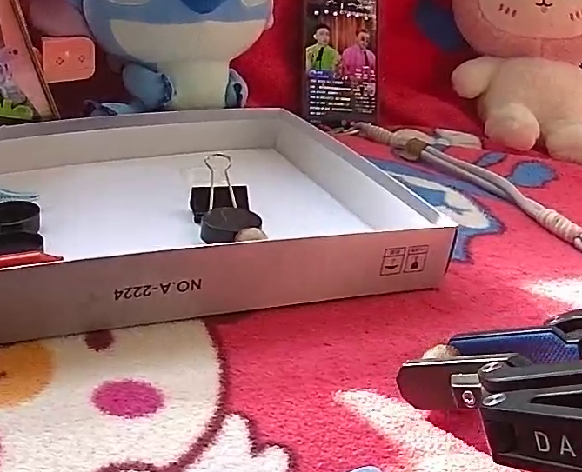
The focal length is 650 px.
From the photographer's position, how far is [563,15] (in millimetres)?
583

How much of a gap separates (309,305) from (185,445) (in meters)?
0.109

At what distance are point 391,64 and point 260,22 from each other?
0.192 m

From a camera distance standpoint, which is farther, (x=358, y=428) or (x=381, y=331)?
(x=381, y=331)

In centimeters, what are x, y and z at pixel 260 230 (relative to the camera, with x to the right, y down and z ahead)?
(-1.6, -0.3, 33.9)

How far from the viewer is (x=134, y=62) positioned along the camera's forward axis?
477mm

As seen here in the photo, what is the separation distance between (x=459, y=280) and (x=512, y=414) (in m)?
0.195

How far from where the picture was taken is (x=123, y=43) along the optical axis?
457 mm

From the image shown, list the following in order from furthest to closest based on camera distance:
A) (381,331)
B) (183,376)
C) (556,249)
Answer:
(556,249)
(381,331)
(183,376)

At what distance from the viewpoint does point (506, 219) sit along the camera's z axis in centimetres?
43.3

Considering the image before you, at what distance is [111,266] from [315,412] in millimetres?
97

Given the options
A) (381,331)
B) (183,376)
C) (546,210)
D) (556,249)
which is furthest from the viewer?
(546,210)

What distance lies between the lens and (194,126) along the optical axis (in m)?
0.475

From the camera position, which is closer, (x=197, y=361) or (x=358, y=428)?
(x=358, y=428)

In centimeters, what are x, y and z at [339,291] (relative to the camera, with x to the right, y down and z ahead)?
(2.3, 2.6, 30.4)

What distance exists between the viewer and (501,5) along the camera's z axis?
0.597 meters

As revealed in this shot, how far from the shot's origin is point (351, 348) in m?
0.273

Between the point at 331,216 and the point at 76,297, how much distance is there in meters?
0.187

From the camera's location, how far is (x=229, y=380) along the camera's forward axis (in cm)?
24.2

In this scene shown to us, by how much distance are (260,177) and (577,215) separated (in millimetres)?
238

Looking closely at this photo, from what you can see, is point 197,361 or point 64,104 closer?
point 197,361

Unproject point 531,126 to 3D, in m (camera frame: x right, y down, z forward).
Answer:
(0.227, -0.111, 0.588)

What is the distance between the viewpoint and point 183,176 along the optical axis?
0.435 meters
